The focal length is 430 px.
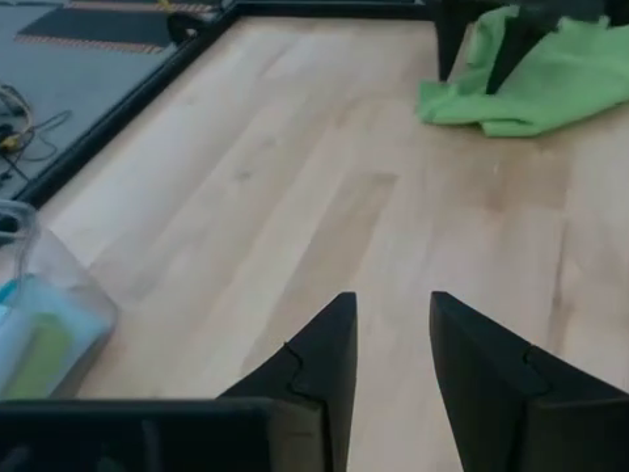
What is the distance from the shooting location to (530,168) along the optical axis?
35.5 cm

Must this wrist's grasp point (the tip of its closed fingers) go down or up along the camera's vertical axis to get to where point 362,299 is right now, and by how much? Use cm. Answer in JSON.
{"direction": "down", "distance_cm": 2.7}

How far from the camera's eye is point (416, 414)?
9.97 inches

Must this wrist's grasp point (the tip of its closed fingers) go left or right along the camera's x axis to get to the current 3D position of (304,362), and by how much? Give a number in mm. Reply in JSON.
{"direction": "left", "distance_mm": 22}

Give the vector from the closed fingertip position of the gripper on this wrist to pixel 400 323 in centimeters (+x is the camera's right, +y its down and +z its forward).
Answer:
(4.0, 4.1, 18.6)

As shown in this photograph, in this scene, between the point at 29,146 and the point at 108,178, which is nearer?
the point at 108,178

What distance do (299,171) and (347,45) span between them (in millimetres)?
238

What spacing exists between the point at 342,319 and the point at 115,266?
1.166 feet

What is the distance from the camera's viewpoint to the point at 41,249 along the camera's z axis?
42.9cm

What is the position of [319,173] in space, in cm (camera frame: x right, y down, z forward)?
(0.5, -6.0, 41.0)

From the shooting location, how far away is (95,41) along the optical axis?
2977mm

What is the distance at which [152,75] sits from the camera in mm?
577

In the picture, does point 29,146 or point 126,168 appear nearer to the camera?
point 126,168

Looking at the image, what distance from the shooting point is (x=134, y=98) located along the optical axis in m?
0.550

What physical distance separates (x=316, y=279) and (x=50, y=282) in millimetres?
238

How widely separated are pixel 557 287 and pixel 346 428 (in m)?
0.257

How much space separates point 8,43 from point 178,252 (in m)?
3.748

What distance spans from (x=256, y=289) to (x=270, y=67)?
33.9 centimetres

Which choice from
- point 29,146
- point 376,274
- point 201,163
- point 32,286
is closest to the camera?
point 376,274

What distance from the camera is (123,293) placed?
0.371 m

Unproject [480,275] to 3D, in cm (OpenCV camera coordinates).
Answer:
(12.2, 2.9, 30.1)

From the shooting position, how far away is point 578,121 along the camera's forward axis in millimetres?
377

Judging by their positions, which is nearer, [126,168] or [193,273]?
[193,273]

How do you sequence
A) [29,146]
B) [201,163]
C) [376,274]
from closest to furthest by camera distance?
[376,274]
[201,163]
[29,146]

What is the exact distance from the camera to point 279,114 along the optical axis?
48.7 centimetres

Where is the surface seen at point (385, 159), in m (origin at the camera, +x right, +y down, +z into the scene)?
(0.069, -0.073, 0.401)

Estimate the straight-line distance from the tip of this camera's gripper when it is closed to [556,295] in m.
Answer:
0.226
